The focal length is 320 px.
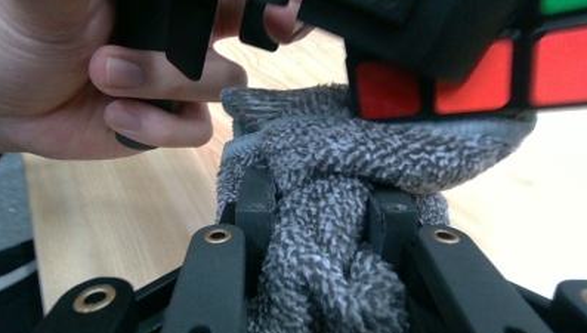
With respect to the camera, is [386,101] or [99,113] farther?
[99,113]

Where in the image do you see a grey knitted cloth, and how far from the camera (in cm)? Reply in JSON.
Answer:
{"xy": [328, 210], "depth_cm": 7.8}

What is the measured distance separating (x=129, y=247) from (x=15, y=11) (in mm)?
143

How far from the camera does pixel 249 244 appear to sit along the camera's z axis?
7.5 centimetres

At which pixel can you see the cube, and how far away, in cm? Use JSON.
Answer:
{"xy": [491, 70], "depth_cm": 7.4}

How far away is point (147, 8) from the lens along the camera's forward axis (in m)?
0.105

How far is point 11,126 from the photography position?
124 mm

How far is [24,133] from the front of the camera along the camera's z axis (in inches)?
5.02

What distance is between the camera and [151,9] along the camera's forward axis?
0.345 feet

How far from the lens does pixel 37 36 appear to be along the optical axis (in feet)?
0.304

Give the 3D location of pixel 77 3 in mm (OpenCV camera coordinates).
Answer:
(-61, -46, 88)

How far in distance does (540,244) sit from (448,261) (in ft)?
0.723

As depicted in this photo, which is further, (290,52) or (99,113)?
(290,52)

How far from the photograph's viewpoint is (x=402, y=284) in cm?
7.4

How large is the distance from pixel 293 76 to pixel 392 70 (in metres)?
0.309

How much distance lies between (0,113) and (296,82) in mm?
285

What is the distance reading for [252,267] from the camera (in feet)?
0.245

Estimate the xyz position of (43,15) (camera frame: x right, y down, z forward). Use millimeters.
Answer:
(-69, -42, 86)

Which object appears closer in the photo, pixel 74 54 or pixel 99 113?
pixel 74 54
